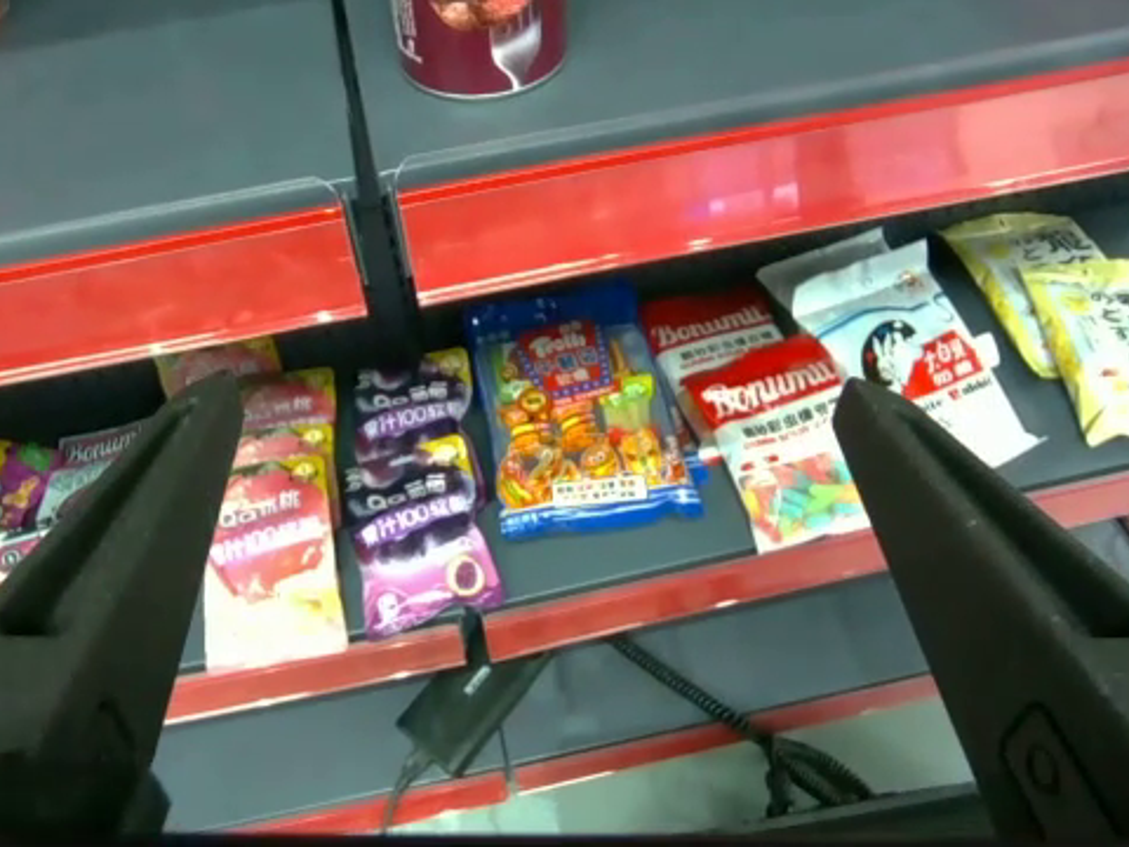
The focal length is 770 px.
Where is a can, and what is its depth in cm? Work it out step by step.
Location: (478, 45)
Edge pixels: (398, 49), (563, 49)
Apparent size = 563 - 398 = 165 px
Physical size ≈ 6.1 cm
Distance from the camera = focal length · physical size / apparent size = 770 · 6.1 / 165 = 28.5 cm
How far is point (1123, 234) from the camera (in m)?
0.782
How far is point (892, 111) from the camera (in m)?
0.267
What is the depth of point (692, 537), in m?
0.626
